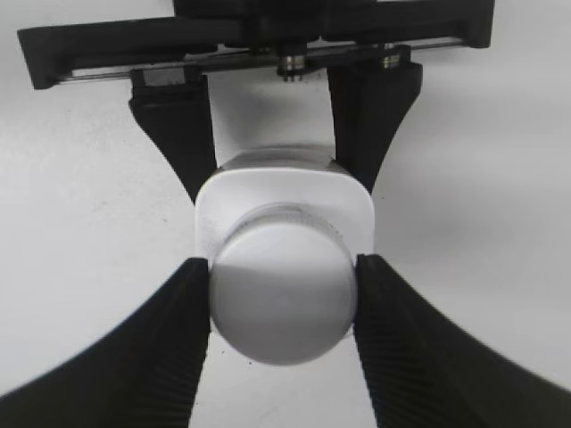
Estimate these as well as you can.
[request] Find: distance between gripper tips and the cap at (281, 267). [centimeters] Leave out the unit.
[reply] 2.3
